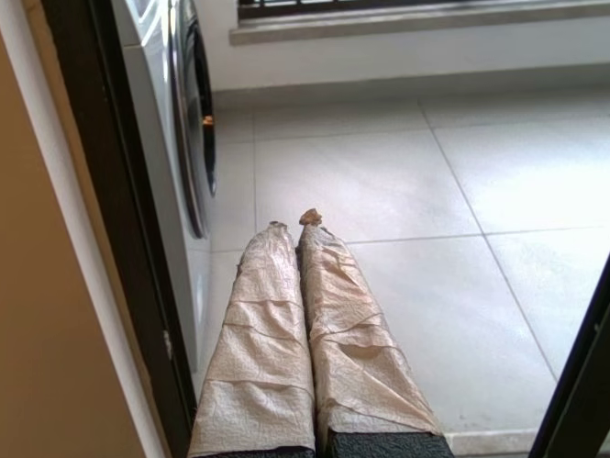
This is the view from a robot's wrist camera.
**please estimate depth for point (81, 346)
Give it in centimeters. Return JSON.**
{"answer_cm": 58.5}

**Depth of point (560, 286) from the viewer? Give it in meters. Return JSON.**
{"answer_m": 1.526}

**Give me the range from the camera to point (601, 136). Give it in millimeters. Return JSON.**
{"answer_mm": 2155}

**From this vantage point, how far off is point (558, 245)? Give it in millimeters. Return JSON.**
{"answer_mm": 1664}

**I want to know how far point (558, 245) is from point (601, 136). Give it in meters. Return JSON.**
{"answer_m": 0.689}

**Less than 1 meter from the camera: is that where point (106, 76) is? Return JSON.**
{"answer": true}

